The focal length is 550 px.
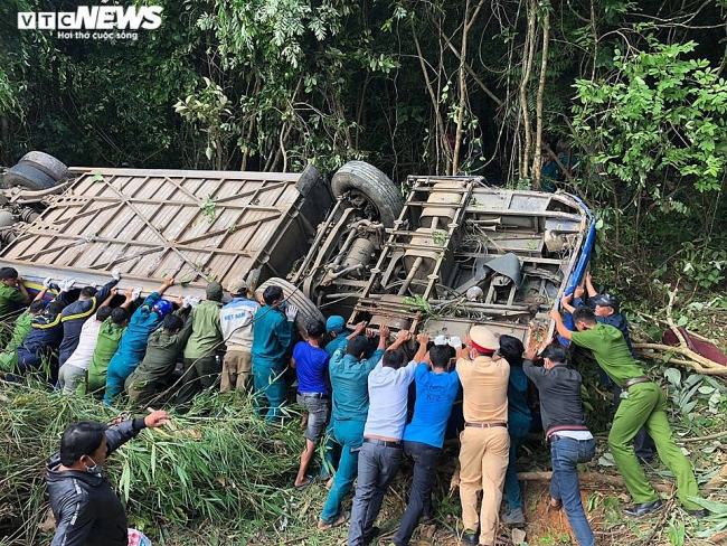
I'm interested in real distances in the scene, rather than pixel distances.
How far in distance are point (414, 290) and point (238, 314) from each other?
1.77 m

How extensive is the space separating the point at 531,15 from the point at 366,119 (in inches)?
169

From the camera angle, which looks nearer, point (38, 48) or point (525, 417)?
point (525, 417)

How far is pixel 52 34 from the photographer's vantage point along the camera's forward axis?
11.0 metres

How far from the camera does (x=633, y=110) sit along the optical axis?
18.8 ft

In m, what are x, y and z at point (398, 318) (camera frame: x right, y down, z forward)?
(0.32, 0.41, 4.98)

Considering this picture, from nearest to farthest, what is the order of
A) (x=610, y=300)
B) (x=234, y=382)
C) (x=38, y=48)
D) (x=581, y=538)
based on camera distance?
(x=581, y=538), (x=610, y=300), (x=234, y=382), (x=38, y=48)

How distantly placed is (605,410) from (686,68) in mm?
3527

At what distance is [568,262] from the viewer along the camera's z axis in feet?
17.0

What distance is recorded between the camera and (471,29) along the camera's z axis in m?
9.06

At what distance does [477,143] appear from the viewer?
27.8 ft

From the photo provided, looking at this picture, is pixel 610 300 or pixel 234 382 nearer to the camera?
pixel 610 300

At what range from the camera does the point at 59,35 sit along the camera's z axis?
11.2 metres

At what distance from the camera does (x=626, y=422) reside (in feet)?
13.3

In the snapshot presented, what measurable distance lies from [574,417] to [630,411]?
1.49ft

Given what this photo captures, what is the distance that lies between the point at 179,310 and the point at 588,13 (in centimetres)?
638

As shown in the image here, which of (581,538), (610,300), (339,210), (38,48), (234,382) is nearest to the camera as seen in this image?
(581,538)

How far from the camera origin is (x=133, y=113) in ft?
37.2

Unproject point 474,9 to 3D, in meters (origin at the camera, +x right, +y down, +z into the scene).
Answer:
(1.74, -4.11, 8.55)

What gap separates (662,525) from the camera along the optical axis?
386cm

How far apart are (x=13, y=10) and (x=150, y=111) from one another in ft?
9.12

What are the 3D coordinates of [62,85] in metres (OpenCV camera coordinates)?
(-6.46, -4.01, 11.73)

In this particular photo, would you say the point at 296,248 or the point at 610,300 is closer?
the point at 610,300
